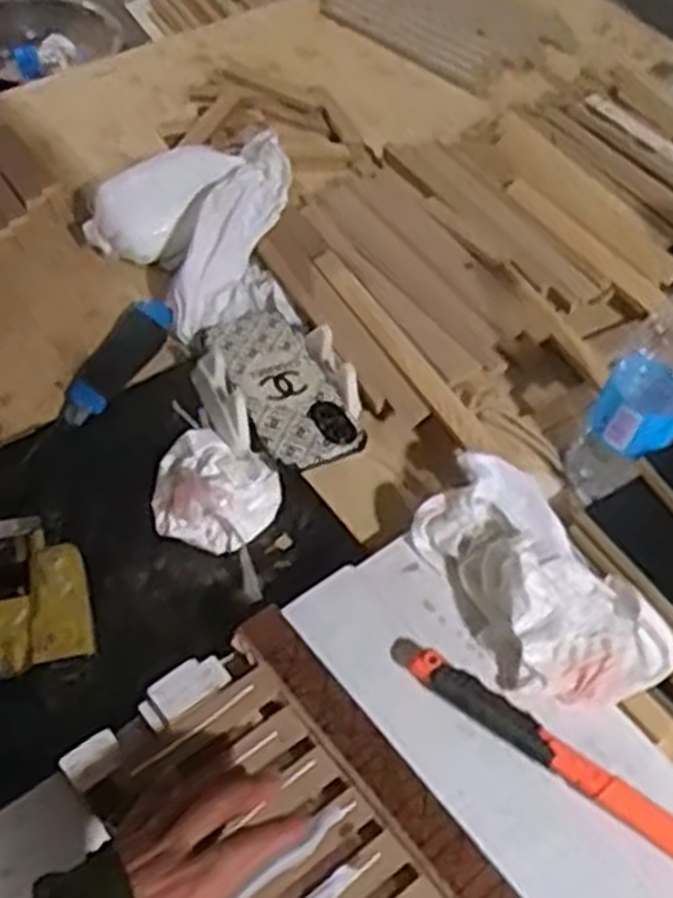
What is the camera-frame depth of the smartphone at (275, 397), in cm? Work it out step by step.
Edge pixels: (248, 311), (342, 459)
True span parallel to the image plane ≈ 13.9 cm
Span in the image = √((342 - 248)² + (459 - 311)²) = 175 px
Focal length ≈ 960 px
Distance from the camera = focal length × true span / span in the image = 960 × 13.9 / 175 = 76.3 cm
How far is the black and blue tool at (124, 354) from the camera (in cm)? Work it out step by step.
Edge pixels: (164, 303), (67, 423)
True span parallel to the image plane ≈ 12.9 cm
Span in the image = √((164 - 67)² + (423 - 303)²) = 154 px
Distance from the camera = focal length × true span / span in the image = 960 × 12.9 / 154 = 80.4 cm
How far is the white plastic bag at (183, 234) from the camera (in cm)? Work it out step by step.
Edge pixels: (88, 244), (279, 140)
True span parallel to the image plane ≈ 19.2 cm
Span in the image = √((279 - 88)² + (244 - 140)²) = 217 px
Distance from the camera = focal length × true span / span in the image = 960 × 19.2 / 217 = 84.9 cm
